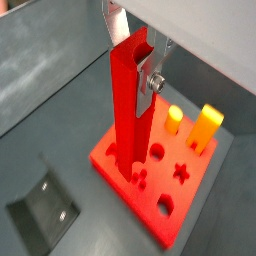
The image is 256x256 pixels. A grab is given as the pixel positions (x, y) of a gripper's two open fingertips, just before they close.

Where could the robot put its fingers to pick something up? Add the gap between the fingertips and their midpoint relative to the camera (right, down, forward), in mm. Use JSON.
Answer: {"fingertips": [[159, 127], [185, 117]], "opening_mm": 73, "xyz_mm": [120, -11, 393]}

